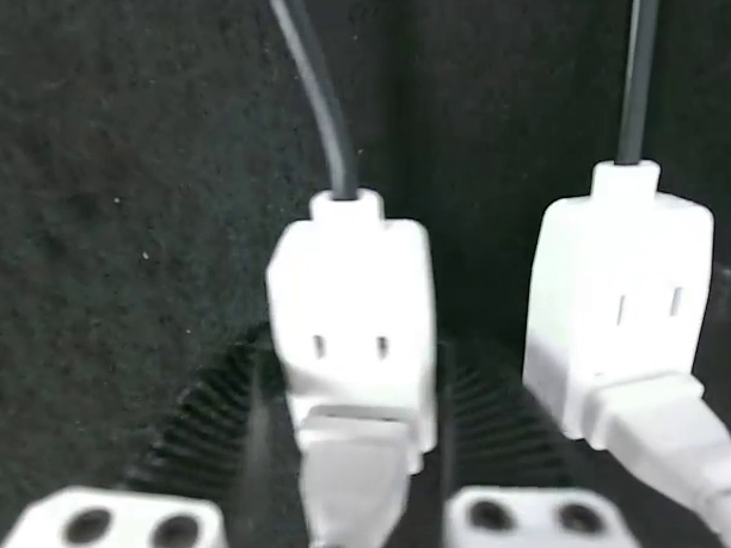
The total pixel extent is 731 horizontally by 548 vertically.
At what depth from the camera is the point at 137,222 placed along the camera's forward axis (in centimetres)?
11.8

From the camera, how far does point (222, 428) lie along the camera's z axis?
9.7 cm

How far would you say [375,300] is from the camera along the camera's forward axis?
107 mm

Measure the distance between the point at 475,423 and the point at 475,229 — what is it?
50 mm

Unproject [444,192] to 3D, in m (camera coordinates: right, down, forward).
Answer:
(0.019, -0.019, 0.127)

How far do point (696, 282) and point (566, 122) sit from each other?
0.141 ft

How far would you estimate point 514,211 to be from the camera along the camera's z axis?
0.424 feet

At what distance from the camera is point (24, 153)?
0.369 ft

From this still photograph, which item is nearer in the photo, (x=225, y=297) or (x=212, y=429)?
(x=212, y=429)

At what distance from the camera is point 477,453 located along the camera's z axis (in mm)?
91

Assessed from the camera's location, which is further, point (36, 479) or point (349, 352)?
point (36, 479)

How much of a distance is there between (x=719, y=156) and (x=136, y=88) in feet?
0.420

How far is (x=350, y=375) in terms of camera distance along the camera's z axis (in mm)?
114

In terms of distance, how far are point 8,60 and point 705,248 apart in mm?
143

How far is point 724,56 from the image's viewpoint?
115 mm

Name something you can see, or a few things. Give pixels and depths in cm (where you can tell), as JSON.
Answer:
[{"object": "plug", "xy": [355, 462]}, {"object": "socket", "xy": [351, 283], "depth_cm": 10.6}]

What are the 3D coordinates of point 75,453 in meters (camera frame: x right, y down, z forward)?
(-0.075, 0.046, 0.141)

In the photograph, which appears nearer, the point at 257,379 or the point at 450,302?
the point at 257,379
